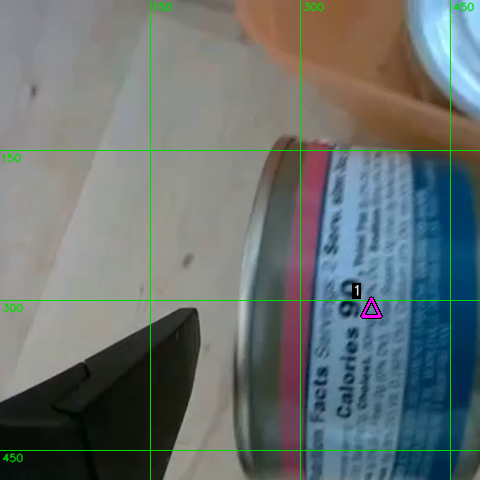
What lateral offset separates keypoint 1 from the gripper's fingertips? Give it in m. 0.003 metres to the right
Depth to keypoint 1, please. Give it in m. 0.069 metres
